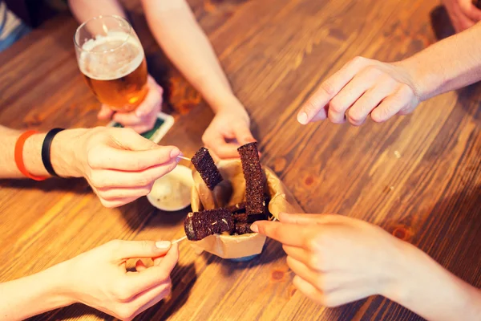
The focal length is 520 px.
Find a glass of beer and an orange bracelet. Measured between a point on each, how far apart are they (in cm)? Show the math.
Glass of beer: pixel (112, 62), depth ≈ 72.8 cm
Orange bracelet: pixel (21, 156), depth ≈ 73.6 cm
Difference across the image ≈ 18.5 cm
Depth difference = 73.6 - 72.8 = 0.8 cm
Distance = √(difference across the image² + depth difference²) = √(18.5² + 0.8²) = 18.5 cm
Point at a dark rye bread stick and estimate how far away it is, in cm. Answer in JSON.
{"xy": [252, 179], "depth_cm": 62.8}
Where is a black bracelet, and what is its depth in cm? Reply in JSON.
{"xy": [48, 150], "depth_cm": 71.8}
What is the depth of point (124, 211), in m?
0.73
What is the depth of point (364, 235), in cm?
55.9
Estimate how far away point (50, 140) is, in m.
0.72
